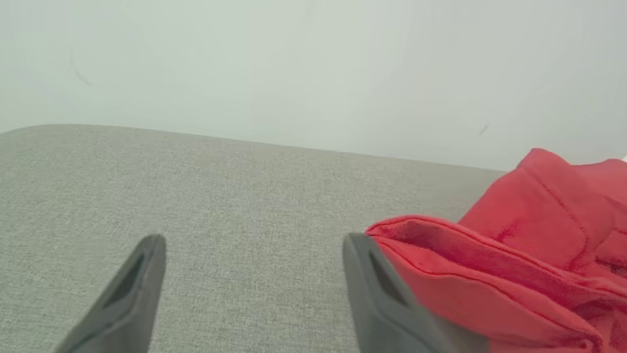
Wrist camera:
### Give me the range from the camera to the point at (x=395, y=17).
About 60.5 cm

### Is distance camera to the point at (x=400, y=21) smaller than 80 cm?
Yes

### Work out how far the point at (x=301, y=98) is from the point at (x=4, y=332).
About 50.0 cm

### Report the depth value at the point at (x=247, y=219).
About 31.6 cm

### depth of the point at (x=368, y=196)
About 37.7 cm

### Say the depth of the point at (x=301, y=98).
About 63.6 cm

